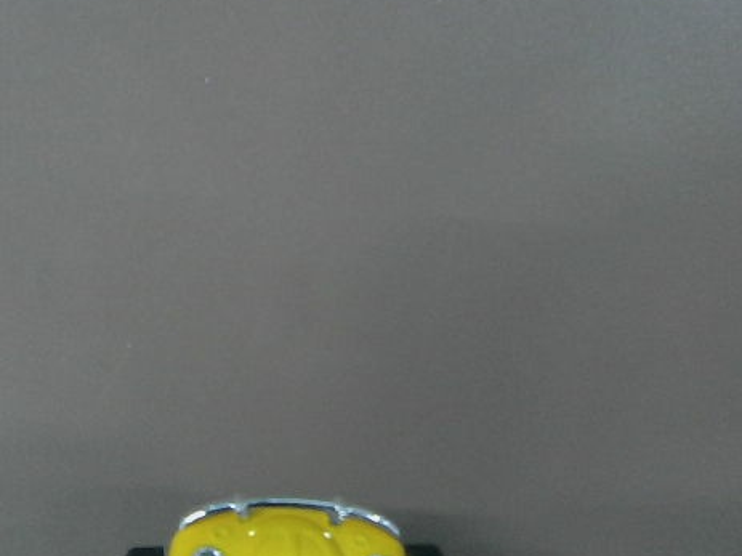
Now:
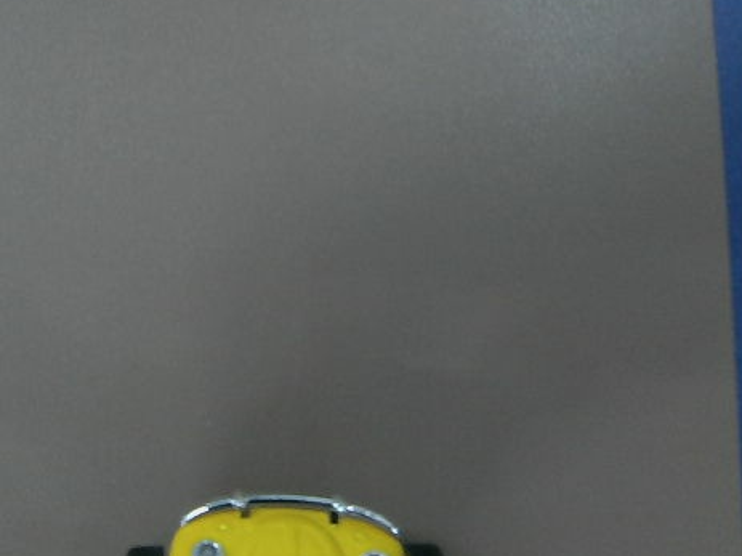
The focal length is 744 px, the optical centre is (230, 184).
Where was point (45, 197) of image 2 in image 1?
[168, 375]
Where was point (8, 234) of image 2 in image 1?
[134, 408]
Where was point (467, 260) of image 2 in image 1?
[564, 452]
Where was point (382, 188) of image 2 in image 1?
[491, 380]
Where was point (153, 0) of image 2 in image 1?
[277, 180]
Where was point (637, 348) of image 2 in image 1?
[711, 537]
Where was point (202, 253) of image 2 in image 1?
[314, 434]
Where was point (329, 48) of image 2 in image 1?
[453, 238]
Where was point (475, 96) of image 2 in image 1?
[595, 293]
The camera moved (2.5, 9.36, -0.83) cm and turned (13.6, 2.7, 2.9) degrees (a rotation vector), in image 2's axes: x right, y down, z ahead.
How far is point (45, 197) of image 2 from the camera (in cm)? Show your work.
Match in image 1: (168, 375)
Lens distortion: small
Without the rotation = (168, 375) rotated by (-13.6, -2.7, -2.9) degrees = (140, 585)
Disparity in y = 585 - 197 = 388 px
Pixels from centre = 585 - 184 = 401 px
Depth = (focal length · move down - pixels from centre · move ahead) / disparity = (744 · 9.36 - 401 · (-0.83)) / 388 = (6963.84 - (-332.83)) / 388 = 7296.67 / 388 = 18.8 cm
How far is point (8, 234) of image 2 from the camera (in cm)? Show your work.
Match in image 1: (134, 408)
Lens distortion: small
Without the rotation = (134, 408) rotated by (-13.6, -2.7, -2.9) degrees = (103, 629)
Disparity in y = 629 - 234 = 395 px
Pixels from centre = 629 - 184 = 445 px
Depth = (focal length · move down - pixels from centre · move ahead) / disparity = (744 · 9.36 - 445 · (-0.83)) / 395 = (6963.84 - (-369.35)) / 395 = 7333.19 / 395 = 18.6 cm
